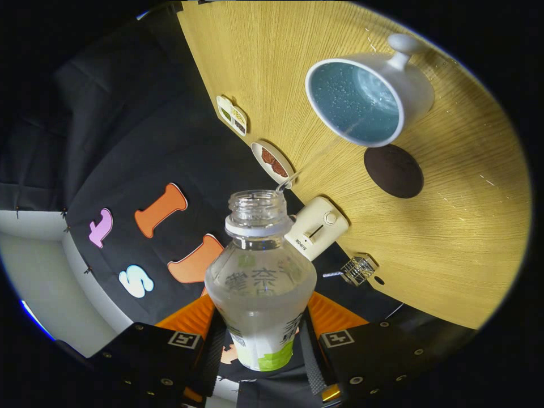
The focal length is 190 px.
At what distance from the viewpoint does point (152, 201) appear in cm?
74.0

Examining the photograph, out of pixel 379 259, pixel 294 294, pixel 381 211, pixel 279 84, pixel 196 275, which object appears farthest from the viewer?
pixel 196 275

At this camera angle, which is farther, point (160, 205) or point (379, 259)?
point (160, 205)

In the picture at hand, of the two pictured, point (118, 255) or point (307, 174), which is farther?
point (118, 255)

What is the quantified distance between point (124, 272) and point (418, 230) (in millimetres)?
1186

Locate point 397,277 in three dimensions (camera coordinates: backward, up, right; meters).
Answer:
(-0.376, -0.220, 0.341)

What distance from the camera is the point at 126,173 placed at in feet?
2.472

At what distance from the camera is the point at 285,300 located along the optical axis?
7.7cm

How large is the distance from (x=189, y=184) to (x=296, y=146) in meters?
0.554

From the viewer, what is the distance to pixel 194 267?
0.703 m

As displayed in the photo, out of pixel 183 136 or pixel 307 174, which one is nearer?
pixel 307 174

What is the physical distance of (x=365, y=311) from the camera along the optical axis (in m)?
0.696

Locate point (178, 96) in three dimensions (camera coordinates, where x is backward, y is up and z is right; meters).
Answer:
(-0.801, 0.730, -0.524)

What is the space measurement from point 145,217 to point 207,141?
504 mm

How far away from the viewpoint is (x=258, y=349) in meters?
0.097

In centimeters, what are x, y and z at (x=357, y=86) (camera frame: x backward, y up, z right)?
(-12.3, 12.4, 8.0)

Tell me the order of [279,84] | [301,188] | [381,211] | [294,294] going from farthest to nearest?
[301,188] > [381,211] > [279,84] > [294,294]

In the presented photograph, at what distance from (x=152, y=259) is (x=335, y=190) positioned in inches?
32.96

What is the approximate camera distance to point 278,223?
0.087m

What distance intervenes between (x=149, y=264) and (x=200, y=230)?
1.160ft

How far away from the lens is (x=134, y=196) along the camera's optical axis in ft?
2.436

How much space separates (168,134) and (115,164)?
0.383 metres

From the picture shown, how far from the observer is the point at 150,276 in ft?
2.286
